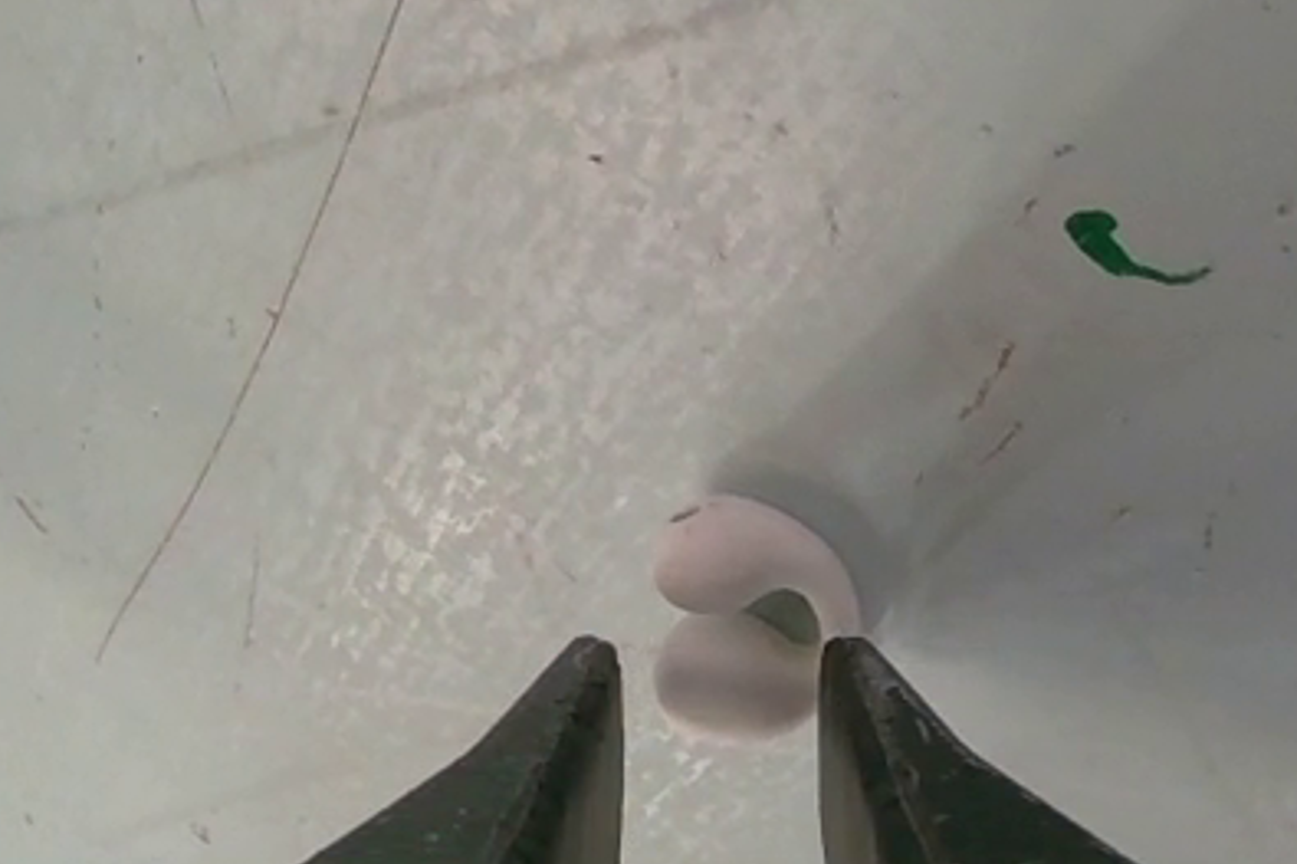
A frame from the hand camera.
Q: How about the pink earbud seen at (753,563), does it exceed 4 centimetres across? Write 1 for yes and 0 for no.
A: 0
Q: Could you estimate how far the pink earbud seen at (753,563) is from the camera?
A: Approximately 153 millimetres
